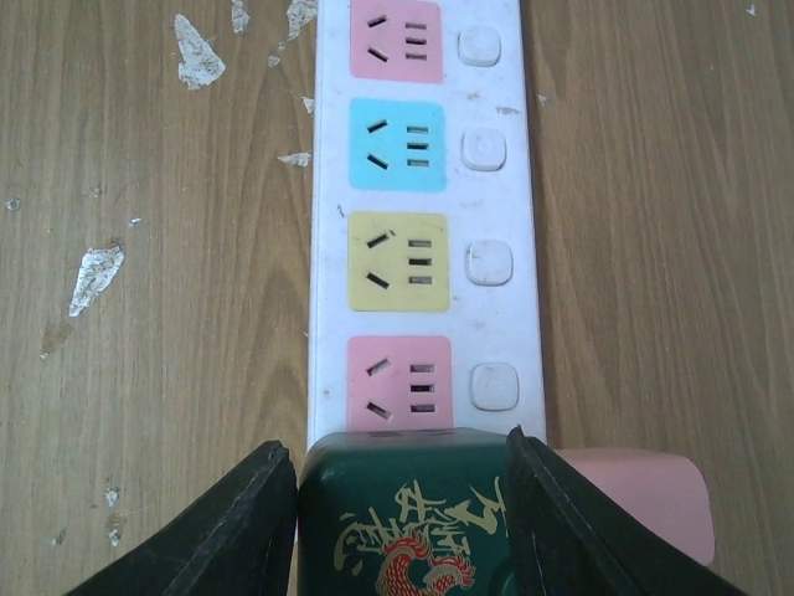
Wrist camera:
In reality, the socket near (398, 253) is three centimetres wide.
